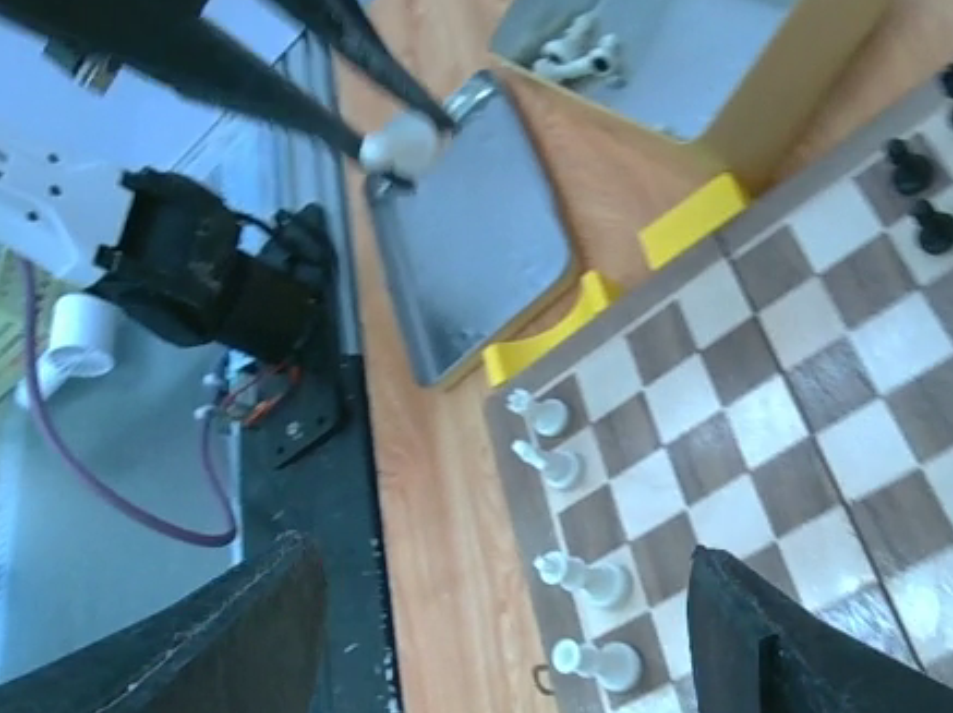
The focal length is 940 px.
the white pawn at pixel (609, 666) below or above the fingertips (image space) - below
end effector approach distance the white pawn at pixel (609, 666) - 3in
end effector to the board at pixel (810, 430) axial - 6in
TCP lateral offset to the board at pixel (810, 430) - right 4in
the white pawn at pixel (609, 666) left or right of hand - right
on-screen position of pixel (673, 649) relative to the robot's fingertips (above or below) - below
